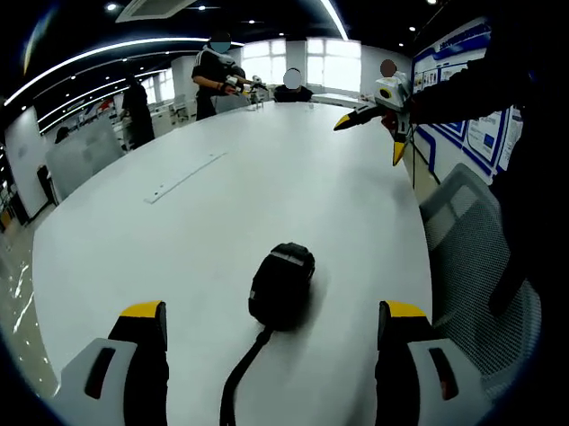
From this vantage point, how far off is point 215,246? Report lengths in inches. Looks like 11.2 in.
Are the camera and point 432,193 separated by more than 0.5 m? no
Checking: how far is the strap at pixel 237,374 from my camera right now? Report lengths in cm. Depth: 14.0 cm.
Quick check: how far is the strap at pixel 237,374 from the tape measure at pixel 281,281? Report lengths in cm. My estimate is 11.9 cm.
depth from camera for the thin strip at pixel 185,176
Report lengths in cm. The depth is 46.3 cm.
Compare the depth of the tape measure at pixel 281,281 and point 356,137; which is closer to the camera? Going with the tape measure at pixel 281,281.
